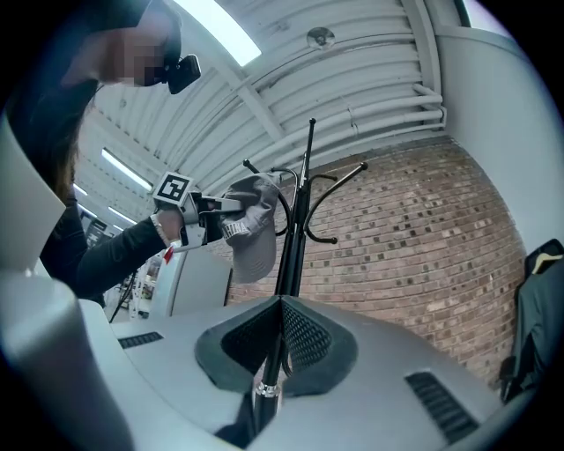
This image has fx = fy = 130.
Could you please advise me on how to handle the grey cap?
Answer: Hold it gently by the fabric or brim so that it keeps its shape.
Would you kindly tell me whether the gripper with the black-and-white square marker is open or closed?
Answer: Closed on the cap
Tell me the distance from the viewpoint to the stand @ 295,221. In cm, please. Round it. Write numbers in words.
Answer: thirty-five centimetres
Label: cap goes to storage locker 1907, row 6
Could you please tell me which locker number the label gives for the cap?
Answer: Locker 1907
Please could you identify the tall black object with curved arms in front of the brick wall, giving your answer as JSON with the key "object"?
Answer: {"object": "coat stand"}
What is the true 3D distance from the cap @ 251,233 to the stand @ 295,221 (cm)? Round it. Write numbers in words.
Answer: thirteen centimetres
Depth reading at the cap @ 251,233 (cm)? Round it. Write numbers in words.
Answer: twenty-seven centimetres
What's the straight distance from pixel 194,161 over to pixel 201,279 (cm)? Round it. Write numbers in words.
Answer: one hundred eighty-four centimetres
